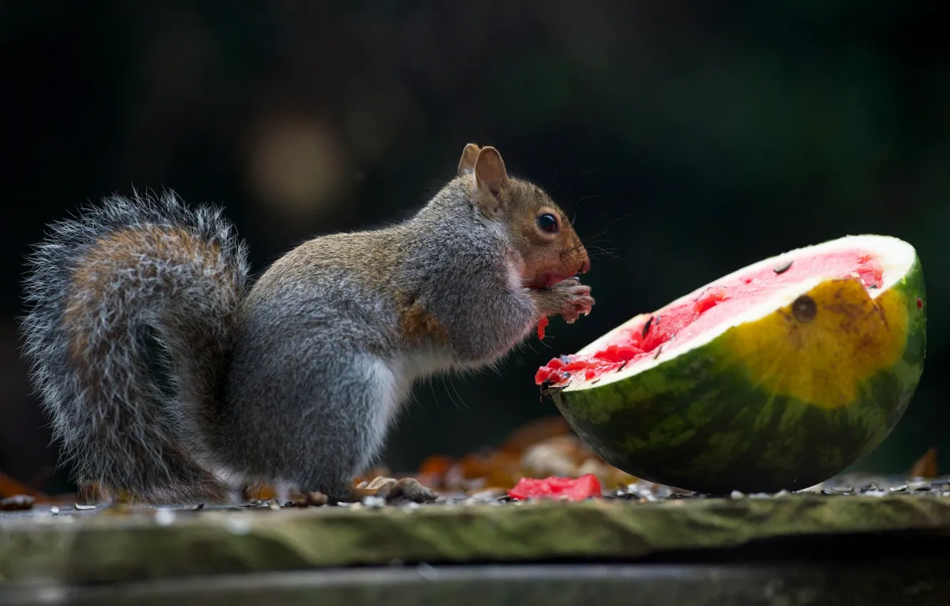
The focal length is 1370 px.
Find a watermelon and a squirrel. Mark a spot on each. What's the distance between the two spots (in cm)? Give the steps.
Watermelon: at (757, 372), depth ≈ 58.7 cm
Squirrel: at (277, 338), depth ≈ 65.9 cm
Difference across the image ≈ 21.7 cm
Depth difference = 65.9 - 58.7 = 7.2 cm
Distance = √(difference across the image² + depth difference²) = √(21.7² + 7.2²) = 22.9 cm
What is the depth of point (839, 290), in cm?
60.0
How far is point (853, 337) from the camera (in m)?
0.596
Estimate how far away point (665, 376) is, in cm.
59.5
